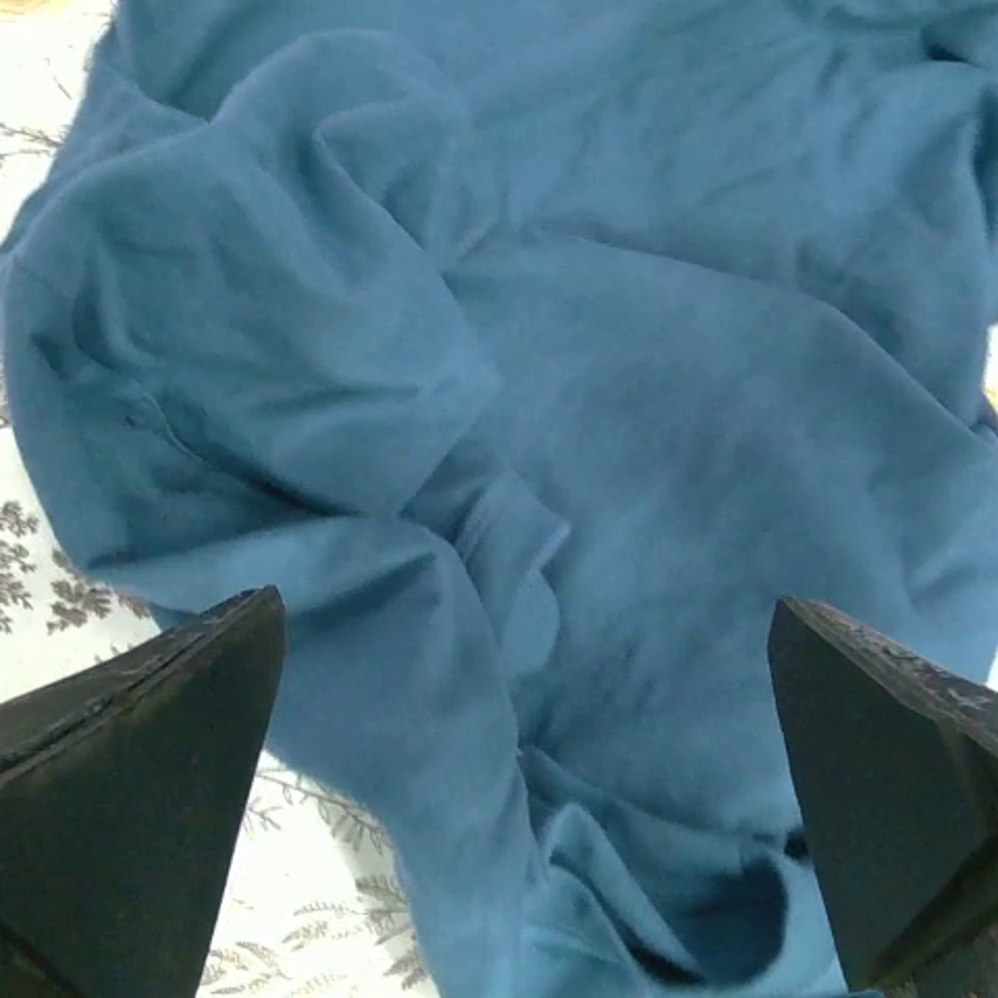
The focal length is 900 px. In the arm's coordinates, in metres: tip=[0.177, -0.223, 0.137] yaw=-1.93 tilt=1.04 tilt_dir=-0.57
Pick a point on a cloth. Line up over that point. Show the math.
Cloth: at (504, 292)
Spot straight below the gripper: (442, 622)
Offset right in the picture ≈ 0.032 m
Offset up in the picture ≈ 0.105 m
Picture right, in the arm's axes = (cos(yaw), sin(yaw)) = (cos(-1.93), sin(-1.93)) = (-0.352, -0.936)
Picture up, in the arm's axes = (-sin(yaw), cos(yaw)) = (0.936, -0.352)
Move = offset right × picture right + offset up × picture up = 0.032 × (-0.352, -0.936) + 0.105 × (0.936, -0.352) = (0.087, -0.067) m
New position = tip + move = (0.177, -0.223) + (0.087, -0.067) = (0.264, -0.290) m
Distance to move = √(0.087² + (-0.067)²) = 0.110 m
Lined up to begin with (within 0.02 m)? 0.110 ≥ 0.02, so no
